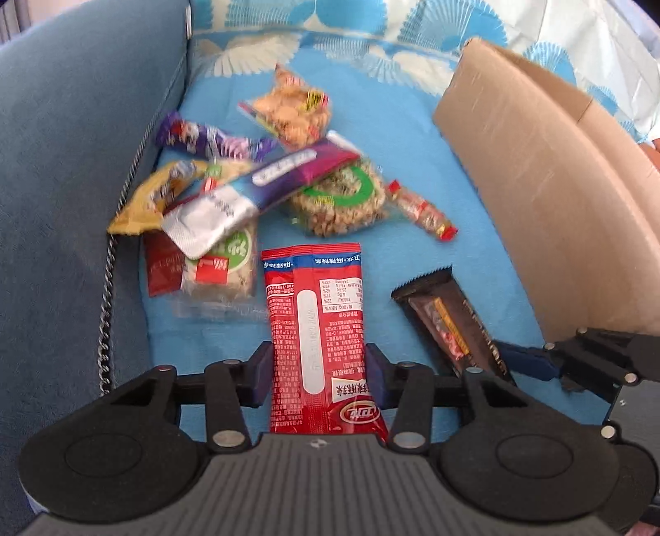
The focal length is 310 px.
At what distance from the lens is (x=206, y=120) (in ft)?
0.902

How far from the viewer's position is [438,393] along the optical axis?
9.0 centimetres

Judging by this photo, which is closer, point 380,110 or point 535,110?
point 535,110

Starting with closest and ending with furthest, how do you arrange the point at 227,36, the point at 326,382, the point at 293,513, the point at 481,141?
the point at 293,513, the point at 326,382, the point at 481,141, the point at 227,36

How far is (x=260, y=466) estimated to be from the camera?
0.169 ft

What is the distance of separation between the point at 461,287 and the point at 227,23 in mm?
482

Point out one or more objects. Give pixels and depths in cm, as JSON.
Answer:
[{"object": "red packet", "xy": [318, 326], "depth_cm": 15.3}]

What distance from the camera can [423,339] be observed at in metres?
0.184

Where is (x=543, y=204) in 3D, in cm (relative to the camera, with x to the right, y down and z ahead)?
(17.8, -5.7, 19.4)

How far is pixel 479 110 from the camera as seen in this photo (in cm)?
24.6

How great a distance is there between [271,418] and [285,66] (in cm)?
42.4

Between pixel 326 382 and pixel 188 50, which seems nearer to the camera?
pixel 326 382

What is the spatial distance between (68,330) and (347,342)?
13.3cm

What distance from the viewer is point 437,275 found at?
0.643ft

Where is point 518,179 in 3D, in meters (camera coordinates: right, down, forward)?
(0.172, -0.084, 0.218)

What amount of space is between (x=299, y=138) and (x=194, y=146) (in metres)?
0.093

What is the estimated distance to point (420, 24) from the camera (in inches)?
15.16

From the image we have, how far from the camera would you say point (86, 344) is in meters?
0.107
